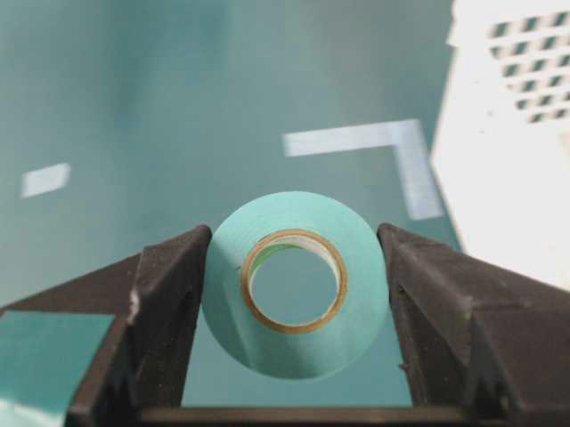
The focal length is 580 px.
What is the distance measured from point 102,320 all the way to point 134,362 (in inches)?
0.59

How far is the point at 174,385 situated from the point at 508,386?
0.228ft

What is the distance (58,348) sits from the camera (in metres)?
0.080

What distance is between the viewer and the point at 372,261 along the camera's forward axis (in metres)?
0.154

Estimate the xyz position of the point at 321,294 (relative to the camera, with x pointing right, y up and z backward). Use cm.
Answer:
(2.2, -4.1, -32.8)

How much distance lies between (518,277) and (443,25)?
35.1 centimetres

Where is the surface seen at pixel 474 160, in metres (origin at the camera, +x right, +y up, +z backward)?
(0.094, 0.030, -0.284)

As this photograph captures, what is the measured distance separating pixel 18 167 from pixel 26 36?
115 mm

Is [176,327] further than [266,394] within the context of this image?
No

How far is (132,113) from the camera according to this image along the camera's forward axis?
1.271 feet

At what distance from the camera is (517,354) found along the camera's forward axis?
8.0cm

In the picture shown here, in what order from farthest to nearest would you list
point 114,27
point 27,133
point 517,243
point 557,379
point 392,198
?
1. point 114,27
2. point 27,133
3. point 392,198
4. point 517,243
5. point 557,379

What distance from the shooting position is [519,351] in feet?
0.261

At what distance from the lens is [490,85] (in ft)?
0.789

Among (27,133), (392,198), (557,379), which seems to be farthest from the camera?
(27,133)

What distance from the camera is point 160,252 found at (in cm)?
12.6

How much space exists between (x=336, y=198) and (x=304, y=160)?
0.111 feet

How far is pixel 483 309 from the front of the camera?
92 millimetres

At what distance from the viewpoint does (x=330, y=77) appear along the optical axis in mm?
397

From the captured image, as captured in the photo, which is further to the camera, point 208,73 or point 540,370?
point 208,73

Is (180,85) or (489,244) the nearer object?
(489,244)

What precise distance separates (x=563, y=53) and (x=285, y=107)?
0.551 ft

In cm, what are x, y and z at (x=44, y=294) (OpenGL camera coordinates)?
(-4.1, -1.2, -9.9)
